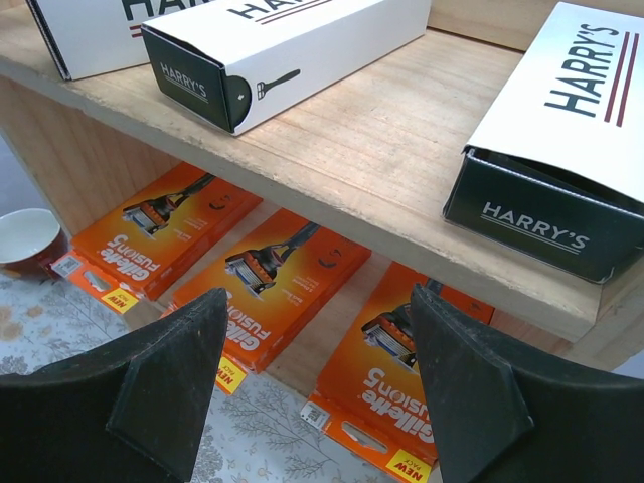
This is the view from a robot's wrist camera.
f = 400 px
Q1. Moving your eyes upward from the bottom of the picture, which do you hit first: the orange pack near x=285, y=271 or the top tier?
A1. The orange pack

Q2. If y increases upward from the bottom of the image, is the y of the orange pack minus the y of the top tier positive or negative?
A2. Negative

